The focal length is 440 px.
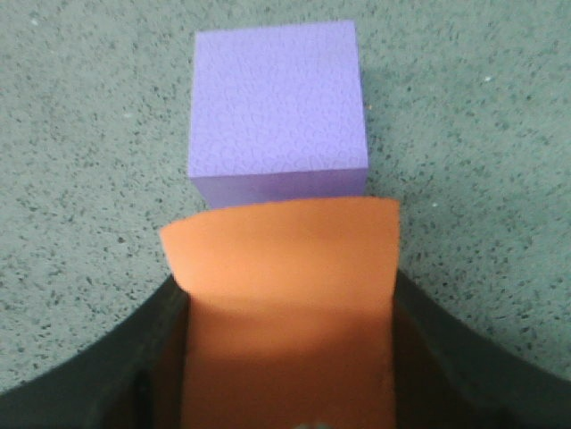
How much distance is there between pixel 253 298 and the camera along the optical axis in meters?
0.096

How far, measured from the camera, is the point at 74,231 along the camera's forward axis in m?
0.207

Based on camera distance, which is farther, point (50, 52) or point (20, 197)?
point (50, 52)

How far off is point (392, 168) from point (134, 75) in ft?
0.476

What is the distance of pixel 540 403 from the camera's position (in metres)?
0.062

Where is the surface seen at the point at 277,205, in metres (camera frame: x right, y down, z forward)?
(-0.002, 0.002, 0.096)

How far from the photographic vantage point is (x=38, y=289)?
198mm

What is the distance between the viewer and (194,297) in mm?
100

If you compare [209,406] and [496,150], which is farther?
[496,150]

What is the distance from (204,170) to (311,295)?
0.220 feet

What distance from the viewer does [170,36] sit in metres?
0.246

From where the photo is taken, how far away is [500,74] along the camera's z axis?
0.217 meters

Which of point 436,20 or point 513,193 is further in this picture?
point 436,20

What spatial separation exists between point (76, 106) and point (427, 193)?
184 millimetres

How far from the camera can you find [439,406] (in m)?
0.076

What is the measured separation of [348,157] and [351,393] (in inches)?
2.86

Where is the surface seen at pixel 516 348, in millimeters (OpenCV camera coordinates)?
(89, 59, 171)

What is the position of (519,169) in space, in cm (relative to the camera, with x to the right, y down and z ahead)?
(10.5, -1.1, 19.8)

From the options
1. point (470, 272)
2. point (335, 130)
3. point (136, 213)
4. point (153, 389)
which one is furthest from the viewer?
point (136, 213)

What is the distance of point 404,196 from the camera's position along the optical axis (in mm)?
198

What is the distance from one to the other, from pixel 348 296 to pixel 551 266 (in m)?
0.128

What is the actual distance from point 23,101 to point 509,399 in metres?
0.259

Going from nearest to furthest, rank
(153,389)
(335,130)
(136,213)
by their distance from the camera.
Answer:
1. (153,389)
2. (335,130)
3. (136,213)
